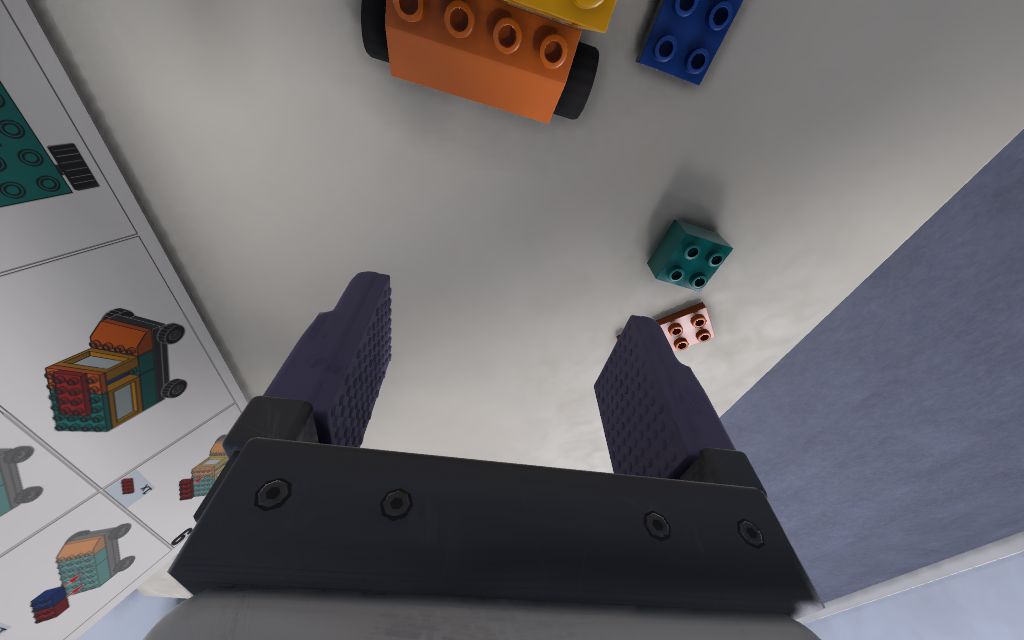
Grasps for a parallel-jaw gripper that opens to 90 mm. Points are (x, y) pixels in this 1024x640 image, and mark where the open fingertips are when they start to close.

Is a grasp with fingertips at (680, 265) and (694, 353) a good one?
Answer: No

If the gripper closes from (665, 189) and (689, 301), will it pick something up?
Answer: Yes

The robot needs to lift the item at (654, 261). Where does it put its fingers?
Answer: [[636, 224], [725, 276]]

